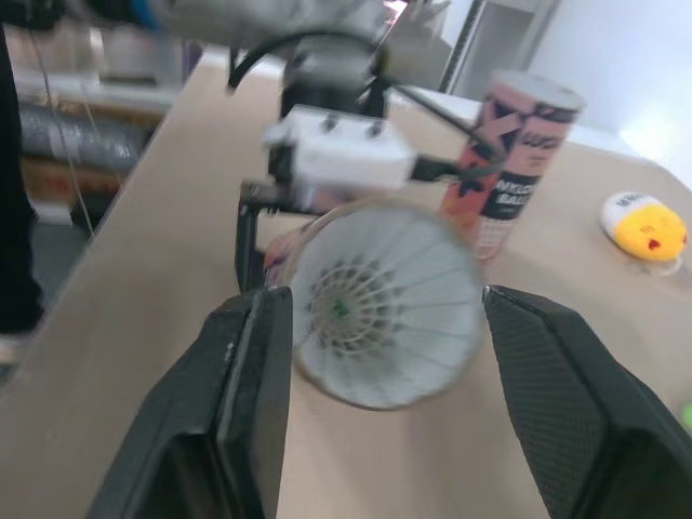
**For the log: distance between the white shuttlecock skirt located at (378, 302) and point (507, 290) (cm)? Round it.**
8 cm

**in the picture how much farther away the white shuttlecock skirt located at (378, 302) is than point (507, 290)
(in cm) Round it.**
8 cm

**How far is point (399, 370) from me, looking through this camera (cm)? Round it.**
16 cm

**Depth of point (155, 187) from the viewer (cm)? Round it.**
36 cm

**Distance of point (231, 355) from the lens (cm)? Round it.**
7 cm

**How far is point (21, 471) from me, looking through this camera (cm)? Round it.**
19 cm

